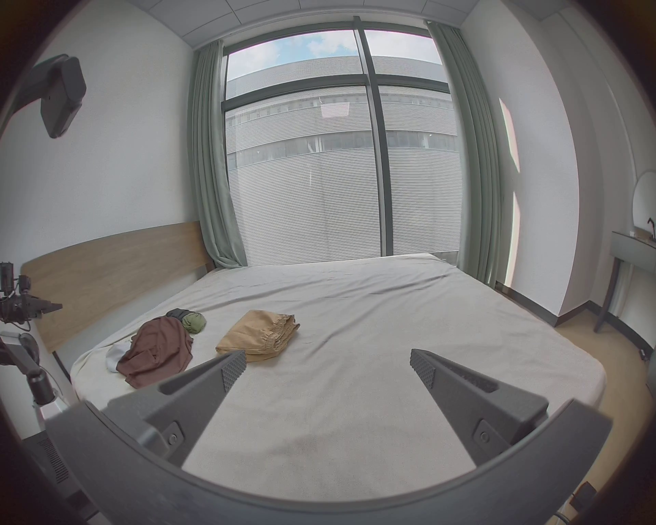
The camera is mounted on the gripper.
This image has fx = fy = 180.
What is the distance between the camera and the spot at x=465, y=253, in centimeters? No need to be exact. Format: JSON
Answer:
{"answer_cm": 129}
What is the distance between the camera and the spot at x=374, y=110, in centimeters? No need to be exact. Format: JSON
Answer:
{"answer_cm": 116}
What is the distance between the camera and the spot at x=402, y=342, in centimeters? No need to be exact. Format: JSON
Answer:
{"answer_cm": 49}
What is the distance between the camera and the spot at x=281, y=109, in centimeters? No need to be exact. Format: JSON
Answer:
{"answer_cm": 128}
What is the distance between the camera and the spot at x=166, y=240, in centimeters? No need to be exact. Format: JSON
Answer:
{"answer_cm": 101}
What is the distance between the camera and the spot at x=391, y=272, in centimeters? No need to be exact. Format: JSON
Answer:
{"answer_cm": 107}
